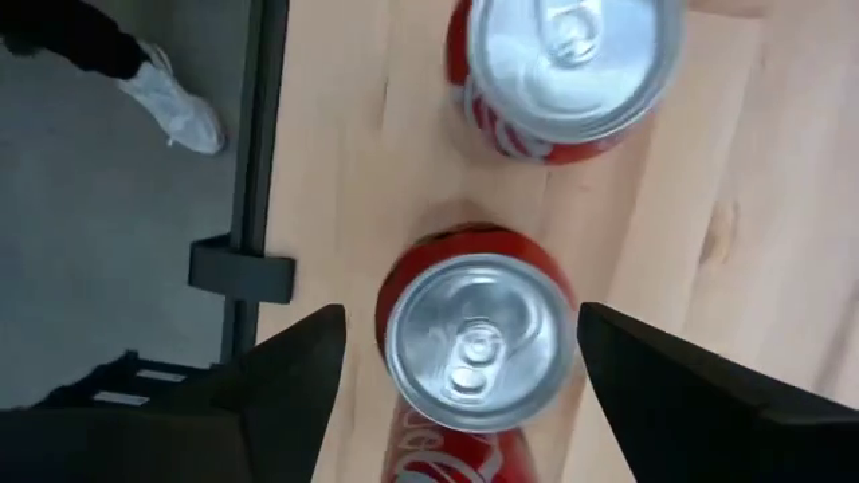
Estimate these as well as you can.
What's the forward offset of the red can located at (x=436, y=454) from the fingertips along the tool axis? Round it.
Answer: 0.02 metres
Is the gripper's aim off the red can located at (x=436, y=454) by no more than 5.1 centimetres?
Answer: No
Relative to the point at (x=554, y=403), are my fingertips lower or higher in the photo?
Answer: Higher
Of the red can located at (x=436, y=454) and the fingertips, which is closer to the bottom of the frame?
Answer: The red can located at (x=436, y=454)
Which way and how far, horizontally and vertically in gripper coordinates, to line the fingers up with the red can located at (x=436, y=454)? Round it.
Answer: Left by 0.01 metres and down by 0.06 metres
